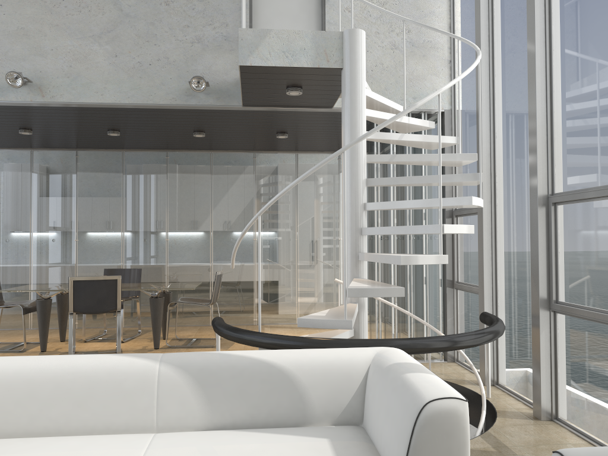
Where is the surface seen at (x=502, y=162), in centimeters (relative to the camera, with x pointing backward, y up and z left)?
(-459, 57, -173)

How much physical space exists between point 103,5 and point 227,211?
11.7ft

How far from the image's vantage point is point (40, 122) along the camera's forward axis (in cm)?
615

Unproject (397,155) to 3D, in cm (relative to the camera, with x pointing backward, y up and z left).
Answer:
(-429, 59, -76)

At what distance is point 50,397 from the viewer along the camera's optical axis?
2.52m

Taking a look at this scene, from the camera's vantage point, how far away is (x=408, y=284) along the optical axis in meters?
5.61

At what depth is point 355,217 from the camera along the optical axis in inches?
165

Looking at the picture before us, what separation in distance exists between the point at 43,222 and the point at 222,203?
267 centimetres

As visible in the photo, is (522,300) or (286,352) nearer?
(286,352)

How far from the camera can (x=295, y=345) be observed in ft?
10.6

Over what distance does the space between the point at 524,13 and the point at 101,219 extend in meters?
6.30

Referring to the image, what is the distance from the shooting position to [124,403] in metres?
2.54

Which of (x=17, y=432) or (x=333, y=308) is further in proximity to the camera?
(x=333, y=308)

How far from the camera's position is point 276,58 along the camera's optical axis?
4230 millimetres

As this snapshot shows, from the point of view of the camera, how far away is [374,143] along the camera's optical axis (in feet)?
18.4

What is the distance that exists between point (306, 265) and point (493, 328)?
4.82m

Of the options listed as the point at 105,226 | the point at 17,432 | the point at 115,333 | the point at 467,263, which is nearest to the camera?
the point at 17,432

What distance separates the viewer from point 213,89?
5.42 meters

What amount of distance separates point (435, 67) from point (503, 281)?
2.46 metres

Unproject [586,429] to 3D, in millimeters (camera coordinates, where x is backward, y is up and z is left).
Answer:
(-3436, -1316, -1846)

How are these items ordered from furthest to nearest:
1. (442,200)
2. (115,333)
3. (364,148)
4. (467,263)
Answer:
(115,333) > (467,263) > (364,148) > (442,200)

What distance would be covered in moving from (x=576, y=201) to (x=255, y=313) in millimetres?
5459

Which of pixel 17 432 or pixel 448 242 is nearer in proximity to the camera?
pixel 17 432
